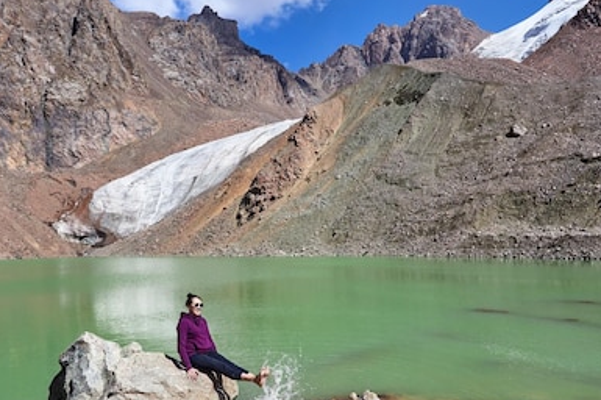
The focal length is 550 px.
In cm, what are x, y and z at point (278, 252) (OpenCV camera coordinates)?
(-174, 421, 4399)

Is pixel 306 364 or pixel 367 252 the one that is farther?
pixel 367 252

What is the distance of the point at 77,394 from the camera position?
707cm

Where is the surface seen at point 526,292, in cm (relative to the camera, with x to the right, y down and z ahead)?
(772, 318, 1871)

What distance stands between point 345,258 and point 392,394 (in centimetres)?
2959

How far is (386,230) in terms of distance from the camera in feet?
137

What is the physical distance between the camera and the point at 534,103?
4783cm

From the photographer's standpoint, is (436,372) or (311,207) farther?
(311,207)

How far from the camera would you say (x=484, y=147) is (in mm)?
45530

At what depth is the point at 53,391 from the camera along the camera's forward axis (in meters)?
7.72

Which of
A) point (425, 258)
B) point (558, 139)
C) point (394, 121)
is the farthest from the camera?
point (394, 121)

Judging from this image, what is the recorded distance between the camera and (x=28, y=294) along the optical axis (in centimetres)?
2205

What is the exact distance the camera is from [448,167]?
149ft

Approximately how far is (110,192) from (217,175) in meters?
14.7

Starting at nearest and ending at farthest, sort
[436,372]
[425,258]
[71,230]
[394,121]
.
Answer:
1. [436,372]
2. [425,258]
3. [394,121]
4. [71,230]

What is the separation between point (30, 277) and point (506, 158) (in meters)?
34.0

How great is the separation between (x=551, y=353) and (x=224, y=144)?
6695 cm

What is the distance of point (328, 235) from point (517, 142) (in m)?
16.5

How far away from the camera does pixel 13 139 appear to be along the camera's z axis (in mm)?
76905

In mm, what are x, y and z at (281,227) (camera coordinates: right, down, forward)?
(-1573, 2355, 46703)

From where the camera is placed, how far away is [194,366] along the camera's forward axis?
8036 mm

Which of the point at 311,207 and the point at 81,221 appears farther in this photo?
the point at 81,221

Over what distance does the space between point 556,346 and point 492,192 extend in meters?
29.7
